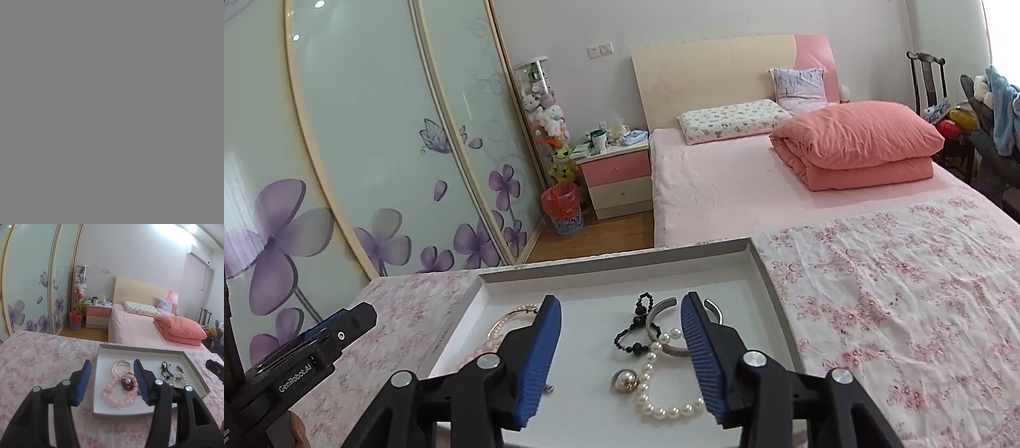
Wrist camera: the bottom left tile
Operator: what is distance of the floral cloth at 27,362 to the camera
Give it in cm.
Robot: 23.0
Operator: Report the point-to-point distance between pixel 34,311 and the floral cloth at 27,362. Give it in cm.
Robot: 99.4
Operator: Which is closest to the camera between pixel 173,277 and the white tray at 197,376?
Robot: white tray at 197,376
